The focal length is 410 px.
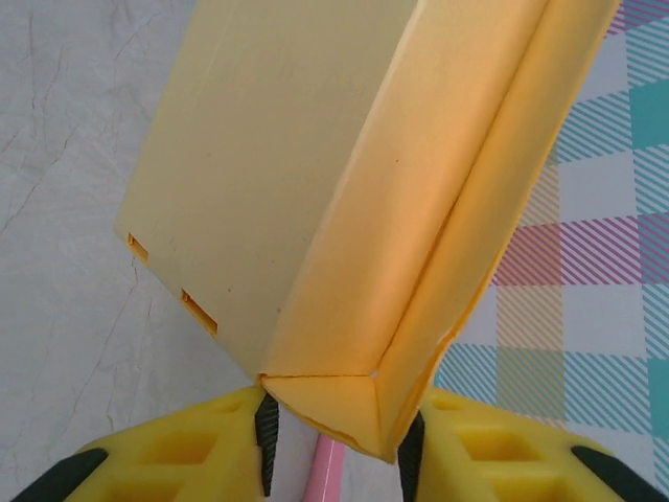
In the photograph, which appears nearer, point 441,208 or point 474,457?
point 474,457

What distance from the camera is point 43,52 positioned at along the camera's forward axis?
257 mm

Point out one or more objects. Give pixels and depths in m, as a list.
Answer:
- box (345, 263): 0.086 m

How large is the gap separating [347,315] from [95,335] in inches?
9.52

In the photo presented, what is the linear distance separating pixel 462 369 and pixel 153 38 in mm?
568

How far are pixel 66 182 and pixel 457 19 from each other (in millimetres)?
266

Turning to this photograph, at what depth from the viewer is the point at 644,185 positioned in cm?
51.3

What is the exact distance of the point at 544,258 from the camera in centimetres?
57.3

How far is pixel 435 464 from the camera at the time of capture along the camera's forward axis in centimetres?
6.5

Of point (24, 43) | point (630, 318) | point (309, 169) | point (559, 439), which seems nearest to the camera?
point (559, 439)

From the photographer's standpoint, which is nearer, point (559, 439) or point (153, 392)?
point (559, 439)

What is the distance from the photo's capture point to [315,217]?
0.269 feet

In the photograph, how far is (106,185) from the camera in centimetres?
27.9

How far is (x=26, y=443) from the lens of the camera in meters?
0.237

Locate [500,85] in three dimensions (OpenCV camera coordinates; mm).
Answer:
(37, -36, 88)

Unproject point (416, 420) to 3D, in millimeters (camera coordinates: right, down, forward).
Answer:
(16, 32, 77)

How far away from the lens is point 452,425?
0.230ft

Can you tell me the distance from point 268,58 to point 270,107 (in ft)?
0.050
